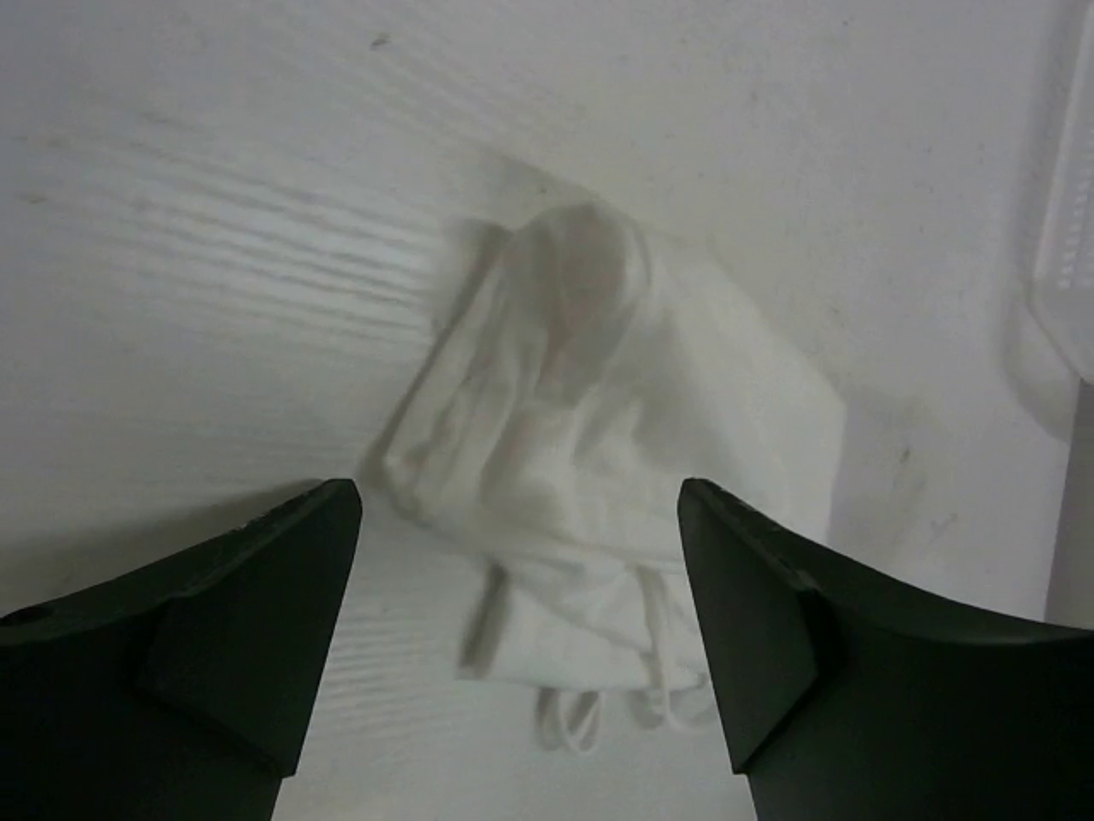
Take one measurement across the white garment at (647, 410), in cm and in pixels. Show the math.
Actual span ≈ 11.6 cm
Edges: (487, 609), (743, 293)
Span in pixels = √((743 − 487)² + (609 − 293)²) = 407 px
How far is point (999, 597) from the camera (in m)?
0.508
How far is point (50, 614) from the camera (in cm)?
7.6
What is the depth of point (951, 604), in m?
0.075
